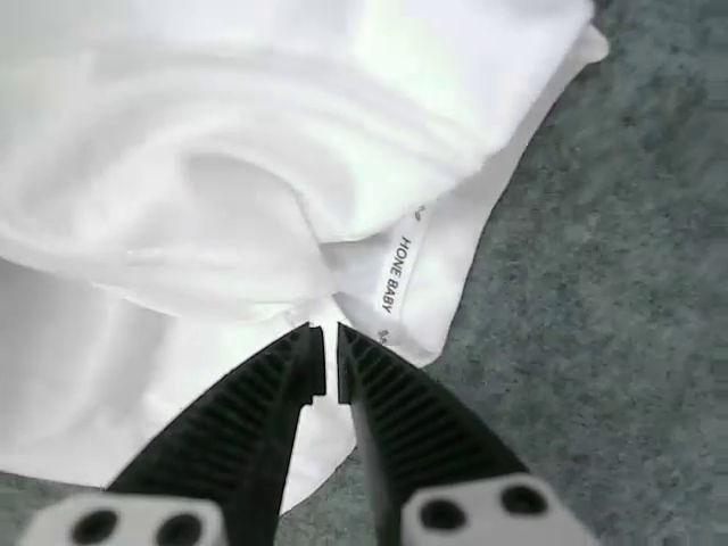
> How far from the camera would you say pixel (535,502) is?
7.6 cm
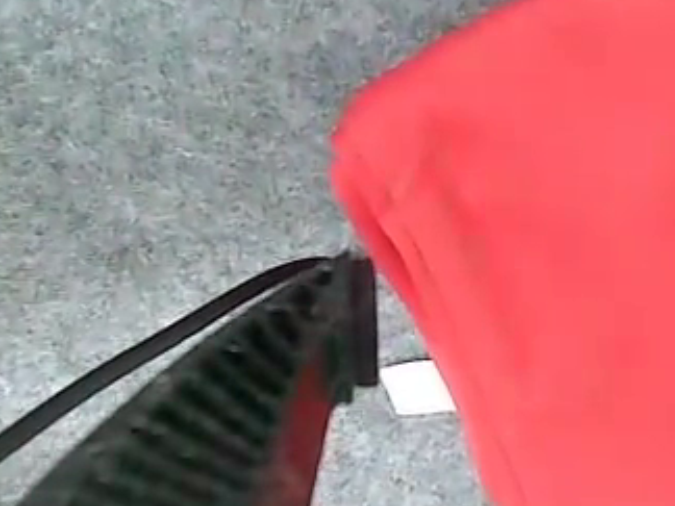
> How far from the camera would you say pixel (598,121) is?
17.1 cm
